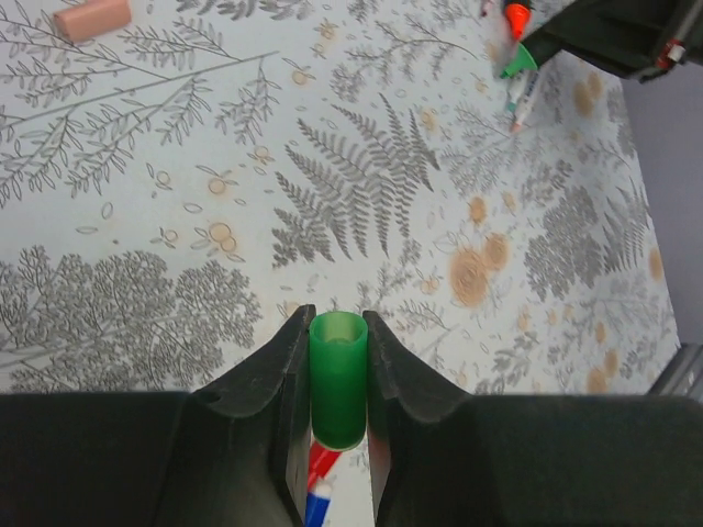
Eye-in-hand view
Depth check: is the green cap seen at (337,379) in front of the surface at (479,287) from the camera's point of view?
Yes
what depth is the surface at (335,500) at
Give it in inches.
Approximately 9.8 inches
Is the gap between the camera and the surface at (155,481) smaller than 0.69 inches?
No
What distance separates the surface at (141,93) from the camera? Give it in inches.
Approximately 8.1 inches
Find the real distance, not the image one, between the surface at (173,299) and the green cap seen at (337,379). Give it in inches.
Approximately 5.0 inches
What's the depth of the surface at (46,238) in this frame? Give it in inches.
Approximately 7.1 inches
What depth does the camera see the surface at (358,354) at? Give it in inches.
Approximately 4.3 inches
